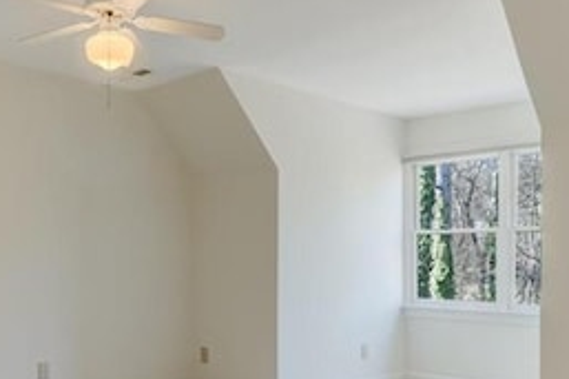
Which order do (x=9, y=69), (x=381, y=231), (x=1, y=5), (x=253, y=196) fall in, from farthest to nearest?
1. (x=381, y=231)
2. (x=253, y=196)
3. (x=9, y=69)
4. (x=1, y=5)

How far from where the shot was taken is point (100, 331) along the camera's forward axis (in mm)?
4666

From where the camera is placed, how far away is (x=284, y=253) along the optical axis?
496cm

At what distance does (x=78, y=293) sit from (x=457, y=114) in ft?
12.2

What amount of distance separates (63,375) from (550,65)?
3630mm

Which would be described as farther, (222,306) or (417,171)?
(417,171)

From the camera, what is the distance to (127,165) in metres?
5.00

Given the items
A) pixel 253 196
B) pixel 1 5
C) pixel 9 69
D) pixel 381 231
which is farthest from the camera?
pixel 381 231

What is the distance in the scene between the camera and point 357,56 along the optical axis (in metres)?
4.42

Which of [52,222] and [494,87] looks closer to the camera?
[52,222]

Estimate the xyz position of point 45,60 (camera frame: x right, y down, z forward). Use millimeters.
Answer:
(-1638, -864, 4195)

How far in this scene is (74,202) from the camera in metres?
4.58

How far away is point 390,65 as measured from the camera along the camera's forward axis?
463 cm

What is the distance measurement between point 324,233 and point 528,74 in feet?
7.41

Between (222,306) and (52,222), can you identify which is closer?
(52,222)

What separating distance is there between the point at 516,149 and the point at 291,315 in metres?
2.46

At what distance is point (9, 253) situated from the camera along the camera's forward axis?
4.13m

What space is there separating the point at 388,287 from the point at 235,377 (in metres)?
1.84

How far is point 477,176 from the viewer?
20.1 feet

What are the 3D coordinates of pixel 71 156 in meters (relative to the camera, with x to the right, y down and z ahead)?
(-1.61, -0.24, 4.59)

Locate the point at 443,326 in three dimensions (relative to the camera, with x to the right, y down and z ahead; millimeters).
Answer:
(1422, 1294, 6039)

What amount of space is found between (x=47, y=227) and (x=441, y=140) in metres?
3.66

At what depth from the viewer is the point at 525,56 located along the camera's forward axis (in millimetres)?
3523
